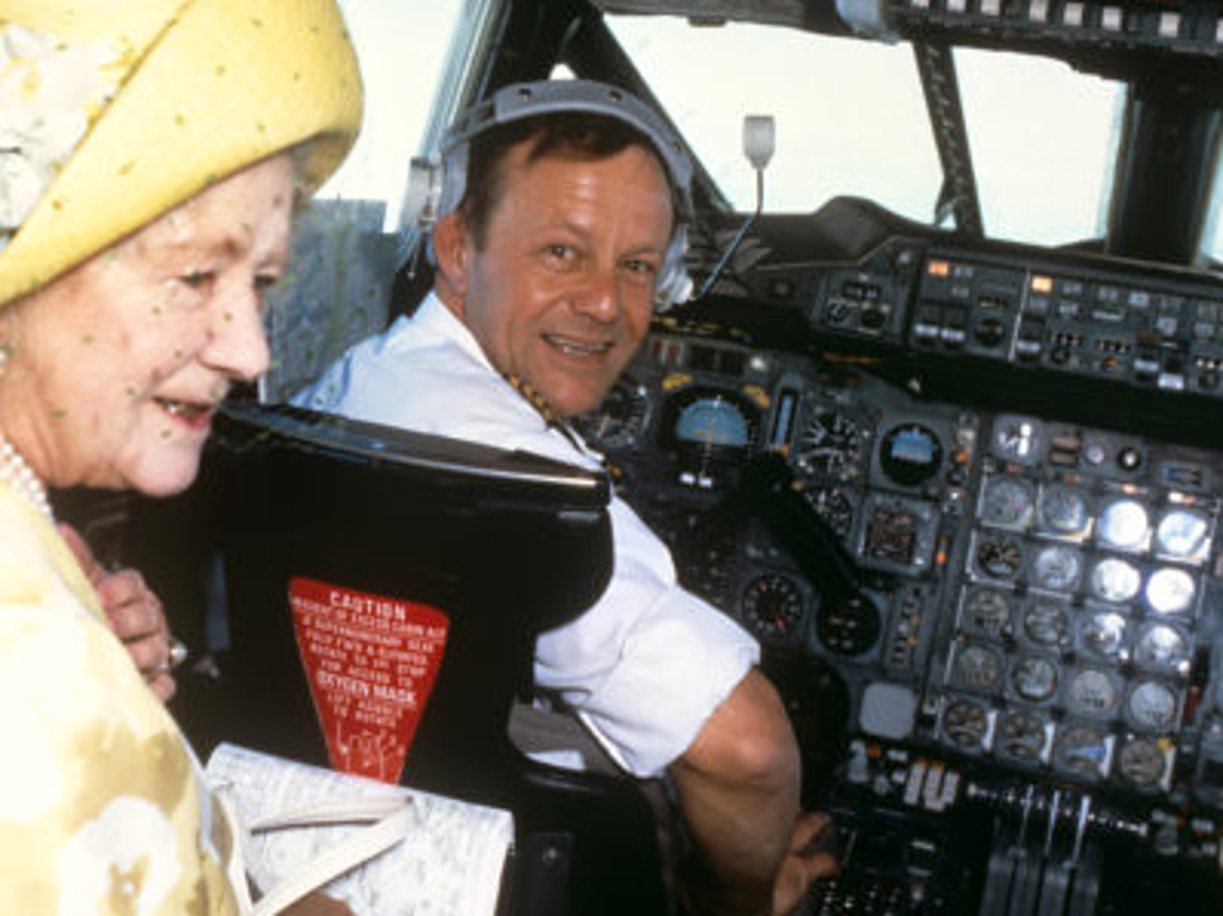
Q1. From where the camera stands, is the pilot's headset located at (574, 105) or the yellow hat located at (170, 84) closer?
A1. The yellow hat.

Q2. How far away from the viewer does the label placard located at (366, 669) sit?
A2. 1.28 metres.

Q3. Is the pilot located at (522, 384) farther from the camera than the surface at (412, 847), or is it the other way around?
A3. The pilot located at (522, 384).

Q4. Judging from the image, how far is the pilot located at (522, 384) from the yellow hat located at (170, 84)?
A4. 0.78 metres.

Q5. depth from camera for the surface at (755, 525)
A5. 2.38 metres.

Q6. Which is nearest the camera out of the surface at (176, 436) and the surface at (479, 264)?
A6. The surface at (176, 436).

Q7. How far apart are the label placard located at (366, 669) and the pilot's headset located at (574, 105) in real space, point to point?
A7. 0.61 metres.

